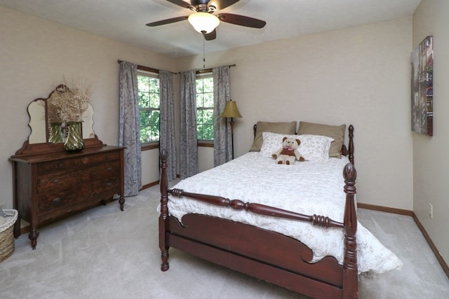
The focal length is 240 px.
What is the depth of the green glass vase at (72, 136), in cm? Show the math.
Endpoints: (74, 121), (74, 151)
Physical size ≈ 38.5 cm
Apparent size = 151 - 121 = 30 px
Distance = focal length * physical size / apparent size = 240 * 38.5 / 30 = 308.0 cm
